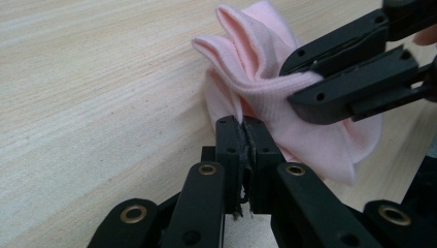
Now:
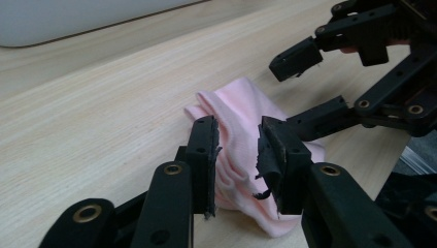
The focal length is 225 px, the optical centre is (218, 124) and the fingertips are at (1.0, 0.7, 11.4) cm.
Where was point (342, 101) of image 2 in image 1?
[408, 57]
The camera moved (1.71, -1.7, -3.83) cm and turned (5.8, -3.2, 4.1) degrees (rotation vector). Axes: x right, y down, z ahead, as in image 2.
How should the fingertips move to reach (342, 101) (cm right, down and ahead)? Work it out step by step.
Same point in image 1: (408, 57)
Lens distortion: small
With the camera's turn undone = (408, 57) rotated by (-5.8, 3.2, -4.1) degrees = (420, 64)
Disparity in x = 420 - 342 = 78 px
Pixels from centre = 420 - 218 = 202 px
Depth = (focal length * move right - pixels from centre * move ahead) / disparity = (225 * 1.71 - 202 * (-3.83)) / 78 = (384.75 - (-773.66)) / 78 = 1158.41 / 78 = 14.9 cm
Right of the camera = (x - centre x) * depth / focal length = (342 - 218) * 14.9 / 225 = 8.2 cm
Down from the camera = (y - centre y) * depth / focal length = (101 - 124) * 14.9 / 225 = -1.5 cm
Offset = (right, down, depth) - fingertips = (8.2, -1.5, 14.9) - (1.0, 0.7, 11.4) = (7.2, -2.2, 3.5) cm
Between the fingers? no
